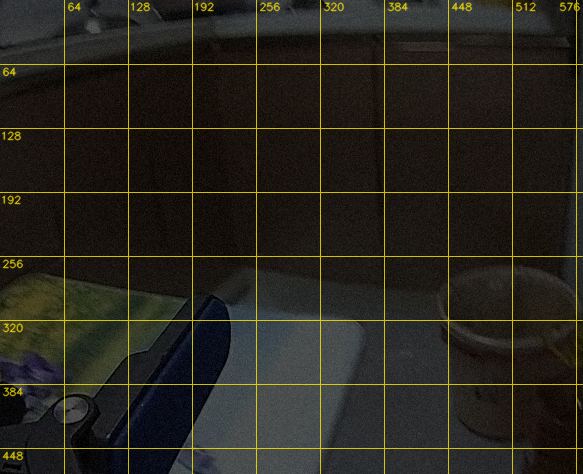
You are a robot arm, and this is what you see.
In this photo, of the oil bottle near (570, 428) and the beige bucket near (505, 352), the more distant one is the beige bucket.
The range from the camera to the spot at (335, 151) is 1297 mm.
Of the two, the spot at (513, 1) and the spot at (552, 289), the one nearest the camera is the spot at (552, 289).
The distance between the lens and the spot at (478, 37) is 1021 mm.
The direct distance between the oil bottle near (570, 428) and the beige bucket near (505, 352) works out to 177 mm.
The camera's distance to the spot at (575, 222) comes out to 928 mm.
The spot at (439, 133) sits 1152 mm from the camera.
